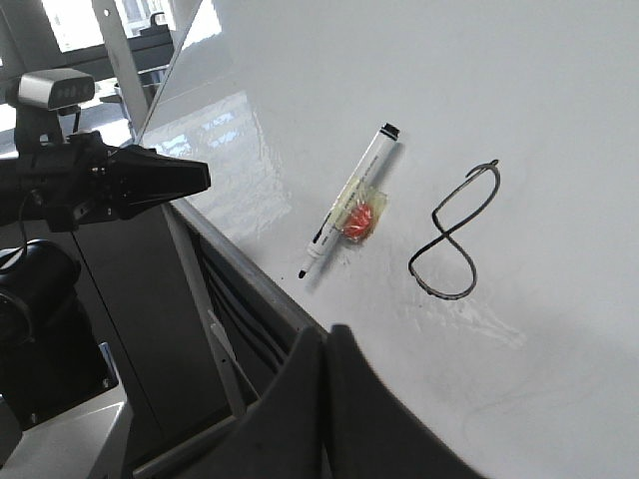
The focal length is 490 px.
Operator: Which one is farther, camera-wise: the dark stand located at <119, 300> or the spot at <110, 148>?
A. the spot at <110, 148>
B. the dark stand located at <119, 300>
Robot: B.
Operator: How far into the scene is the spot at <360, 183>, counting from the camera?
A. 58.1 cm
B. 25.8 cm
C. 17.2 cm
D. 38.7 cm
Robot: D.
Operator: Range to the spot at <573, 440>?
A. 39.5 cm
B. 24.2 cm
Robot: B.
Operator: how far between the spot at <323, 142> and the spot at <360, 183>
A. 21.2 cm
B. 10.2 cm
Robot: B.
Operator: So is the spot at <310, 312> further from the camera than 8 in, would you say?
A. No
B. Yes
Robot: B.
